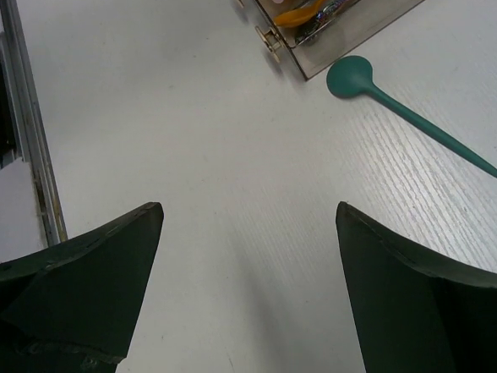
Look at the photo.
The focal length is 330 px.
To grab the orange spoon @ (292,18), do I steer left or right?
Right.
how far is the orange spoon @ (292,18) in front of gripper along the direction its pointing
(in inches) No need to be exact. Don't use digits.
Ten inches.
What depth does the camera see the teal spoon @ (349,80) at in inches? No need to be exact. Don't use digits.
Twelve inches.
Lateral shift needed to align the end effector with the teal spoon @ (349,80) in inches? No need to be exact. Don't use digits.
Right by three inches.
